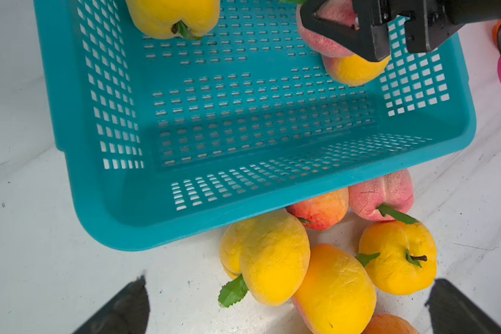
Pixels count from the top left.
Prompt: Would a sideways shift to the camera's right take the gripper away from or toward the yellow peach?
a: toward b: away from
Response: a

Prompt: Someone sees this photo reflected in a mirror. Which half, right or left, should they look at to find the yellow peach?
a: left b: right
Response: a

